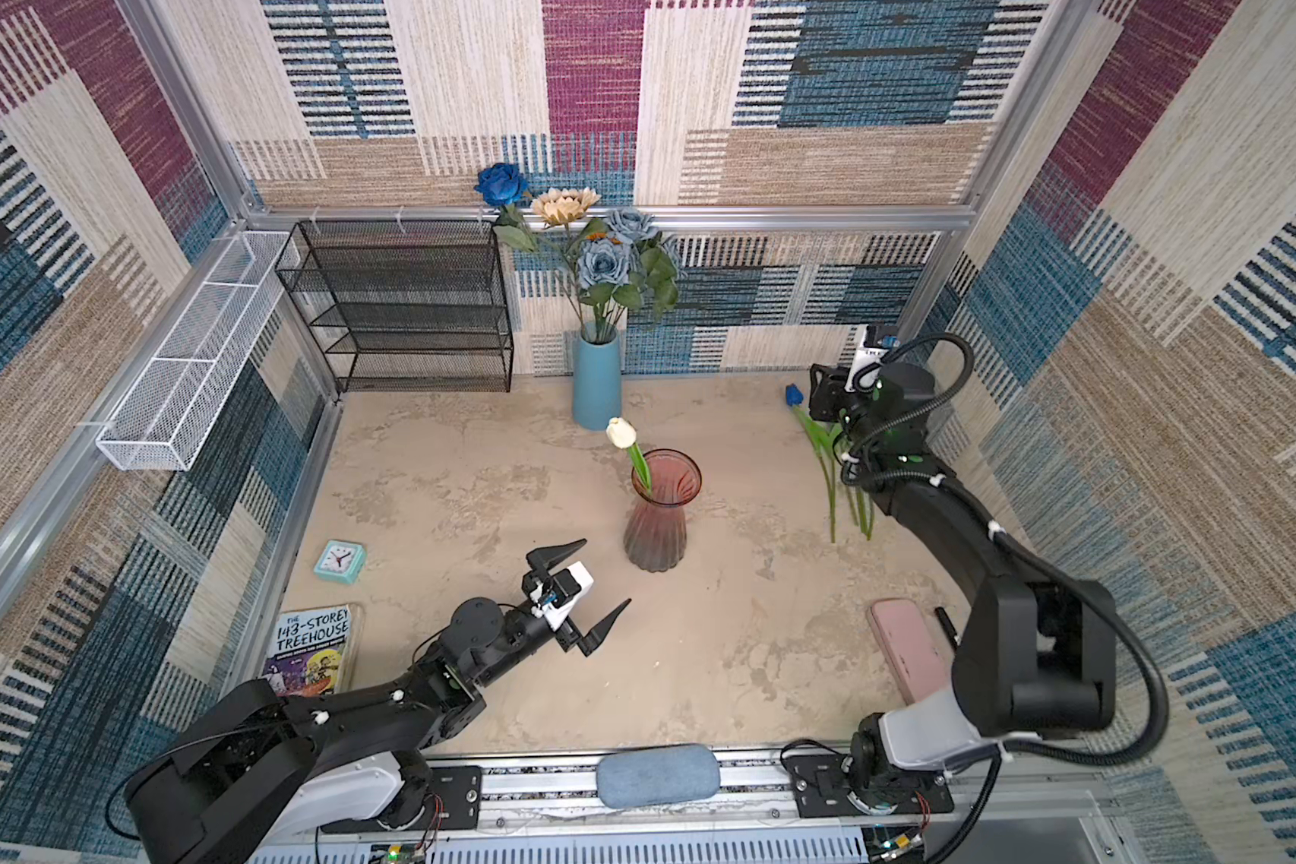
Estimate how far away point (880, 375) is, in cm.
68.7
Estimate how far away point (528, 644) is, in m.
0.686
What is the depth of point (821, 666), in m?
0.859
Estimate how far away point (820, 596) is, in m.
0.933
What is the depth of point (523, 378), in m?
1.277
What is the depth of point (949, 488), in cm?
60.1
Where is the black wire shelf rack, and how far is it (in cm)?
(393, 306), 112.9 cm
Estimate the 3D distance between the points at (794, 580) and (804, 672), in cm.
15.0
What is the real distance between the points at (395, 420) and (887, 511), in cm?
90.5
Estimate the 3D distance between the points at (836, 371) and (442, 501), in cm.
68.9
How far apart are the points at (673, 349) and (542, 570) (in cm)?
67.8
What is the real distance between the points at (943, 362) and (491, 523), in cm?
89.0
